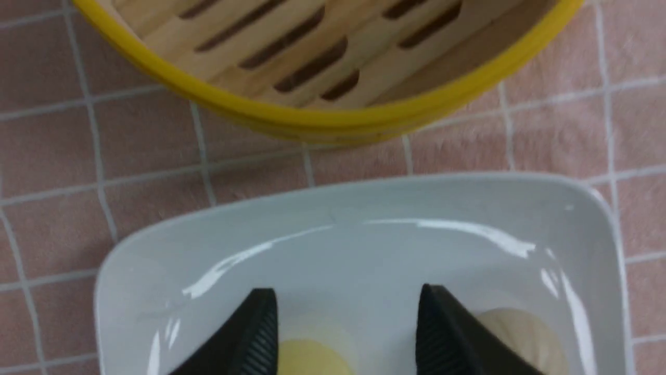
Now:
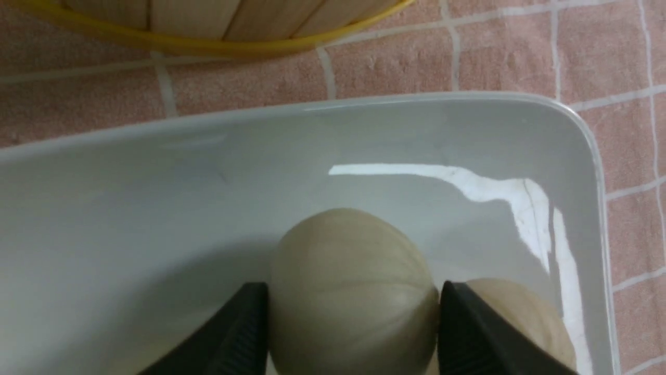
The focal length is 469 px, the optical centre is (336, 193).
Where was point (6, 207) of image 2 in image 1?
[228, 226]
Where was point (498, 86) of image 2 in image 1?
[549, 158]
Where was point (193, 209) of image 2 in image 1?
[317, 234]
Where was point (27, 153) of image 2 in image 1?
[239, 201]
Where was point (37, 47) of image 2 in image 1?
[246, 144]
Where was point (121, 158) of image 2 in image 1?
[282, 204]
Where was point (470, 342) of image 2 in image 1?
on the gripper
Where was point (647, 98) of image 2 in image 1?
out of view
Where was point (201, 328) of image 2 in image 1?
on the gripper
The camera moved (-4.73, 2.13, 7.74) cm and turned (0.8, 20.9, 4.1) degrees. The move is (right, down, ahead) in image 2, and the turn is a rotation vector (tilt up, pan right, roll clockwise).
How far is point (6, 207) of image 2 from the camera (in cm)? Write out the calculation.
Same point in image 1: (228, 226)
Lens distortion: small
Without the rotation = (228, 226) rotated by (-0.8, -20.9, -4.1) degrees = (25, 255)
Shift in y = 255 - 207 = 48 px
Pixels from centre = 255 - 193 = 62 px
Depth = (focal length * move down - pixels from centre * move ahead) / shift = (469 * 2.13 - 62 * 7.74) / 48 = (998.97 - 479.88) / 48 = 519.09 / 48 = 10.8 cm
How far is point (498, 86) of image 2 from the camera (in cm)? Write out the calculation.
Same point in image 1: (549, 158)
Lens distortion: small
Without the rotation = (549, 158) rotated by (-0.8, -20.9, -4.1) degrees = (362, 159)
Shift in x = 362 - 498 = -136 px
Pixels from centre = 362 - 336 = 26 px
Depth = (focal length * move right - pixels from centre * move ahead) / shift = (469 * (-4.73) - 26 * 7.74) / (-136) = (-2218.37 - 201.24) / (-136) = -2419.61 / (-136) = 17.8 cm
